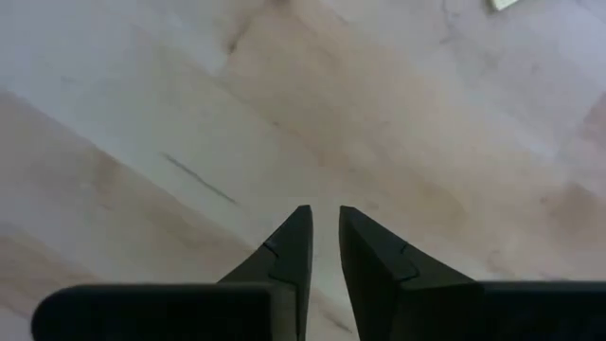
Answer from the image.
how far the point at x=214, y=104 from the point at x=143, y=208
(Unit: mm) Roughly is fine. Don't use digits.
forty-nine millimetres
Camera distance of the point at x=104, y=197 (mm)? Roughly is fine. Don't use digits.
one hundred nineteen millimetres
distance from camera to the point at x=143, y=208 (mm)? Roughly is fine. Don't use digits.
one hundred nineteen millimetres
What is the Euclidean distance between the point at x=467, y=43 and the point at x=311, y=45 (mm)? Roughly is fine. Don't use digits.
fifty-eight millimetres
Checking: how far is the point at x=467, y=43 from my camera right now (mm)? Roughly is fine. Don't use digits.
one hundred thirteen millimetres
What's the z-distance of the point at x=311, y=45 from the camera (mm)? Roughly is fine. Don't use digits.
one hundred thirteen millimetres
How much distance separates the camera from the point at x=235, y=150 (mm)? Roughly is fine. Don't use digits.
one hundred seventeen millimetres
